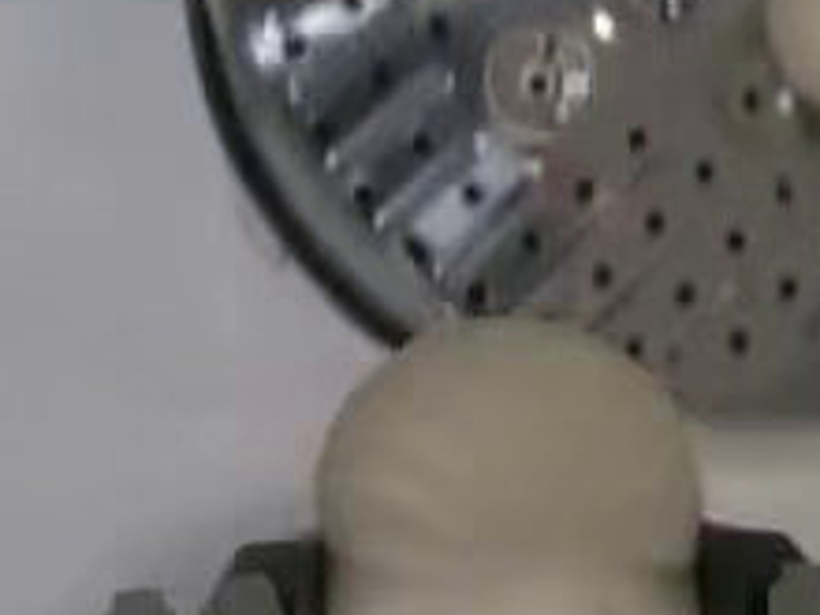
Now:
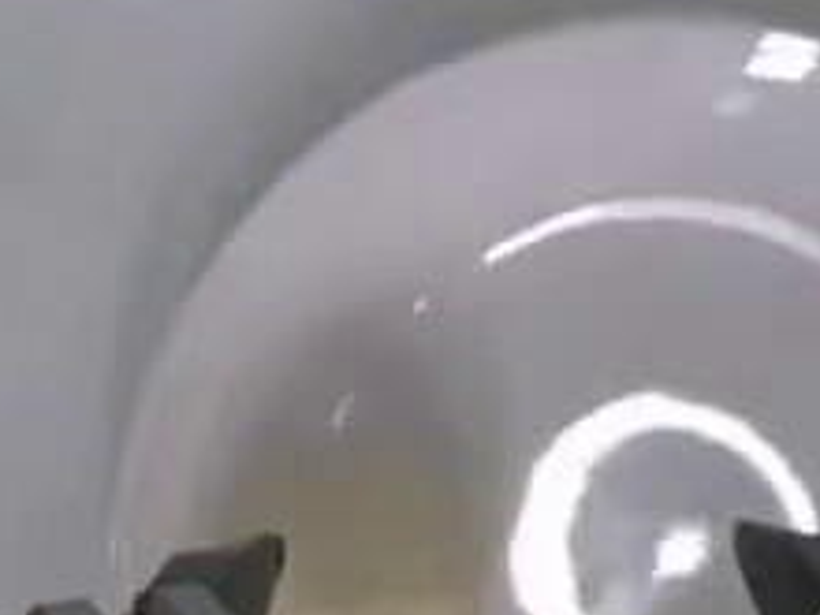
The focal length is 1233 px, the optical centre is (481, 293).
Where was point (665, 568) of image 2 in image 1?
out of view
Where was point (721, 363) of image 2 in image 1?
out of view
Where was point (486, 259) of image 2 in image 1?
out of view
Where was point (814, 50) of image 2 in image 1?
out of view
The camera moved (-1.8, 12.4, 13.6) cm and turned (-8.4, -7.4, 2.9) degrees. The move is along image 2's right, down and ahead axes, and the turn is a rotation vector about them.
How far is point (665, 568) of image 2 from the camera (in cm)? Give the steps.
Same point in image 1: out of view, so can't triangulate
Estimated depth: about 37.0 cm
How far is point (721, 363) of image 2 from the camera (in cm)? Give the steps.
Same point in image 1: out of view, so can't triangulate
Estimated depth: about 37.2 cm
